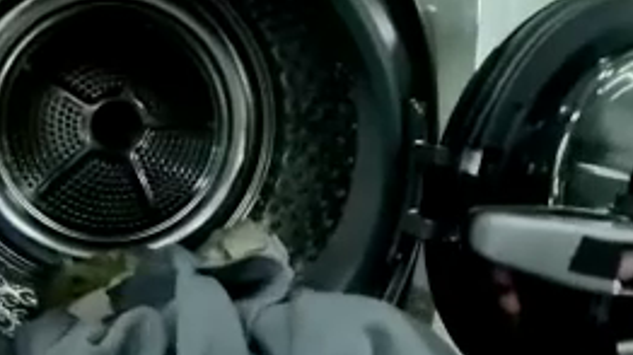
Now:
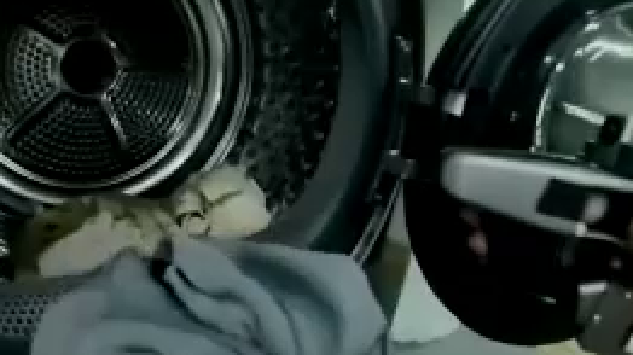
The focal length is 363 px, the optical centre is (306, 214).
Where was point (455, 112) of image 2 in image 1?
[471, 171]
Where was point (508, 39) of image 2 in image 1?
[521, 96]
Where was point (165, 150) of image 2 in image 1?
[190, 206]
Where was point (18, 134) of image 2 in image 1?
[49, 188]
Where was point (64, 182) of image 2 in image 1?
[92, 235]
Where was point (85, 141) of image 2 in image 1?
[114, 197]
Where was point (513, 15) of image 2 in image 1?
[525, 71]
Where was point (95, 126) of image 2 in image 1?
[123, 183]
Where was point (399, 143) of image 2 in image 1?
[418, 203]
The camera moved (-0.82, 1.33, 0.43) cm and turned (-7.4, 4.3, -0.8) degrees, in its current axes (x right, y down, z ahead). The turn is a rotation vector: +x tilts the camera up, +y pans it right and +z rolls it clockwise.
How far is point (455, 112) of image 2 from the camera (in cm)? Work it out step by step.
In image 1: (471, 171)
Lens distortion: too large to triangulate
Estimated depth: about 30.1 cm
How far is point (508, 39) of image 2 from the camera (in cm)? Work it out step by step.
In image 1: (521, 96)
Lens distortion: too large to triangulate
Estimated depth: about 26.5 cm
